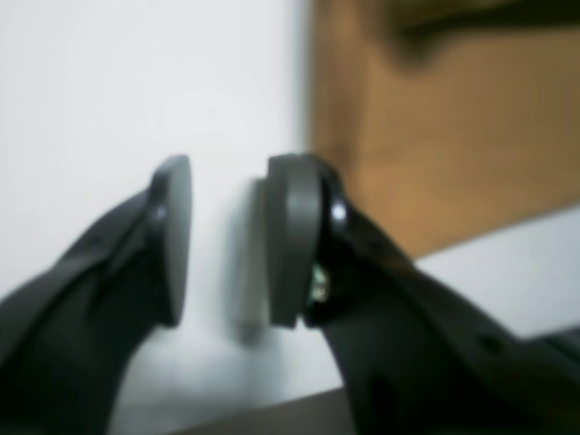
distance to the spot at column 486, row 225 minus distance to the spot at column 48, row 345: 105 mm
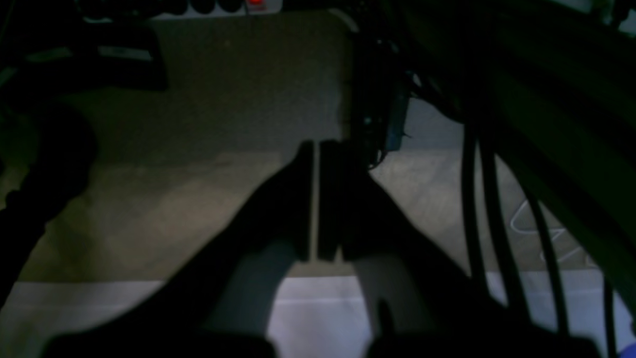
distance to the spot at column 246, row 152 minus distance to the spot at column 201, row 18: 142 mm
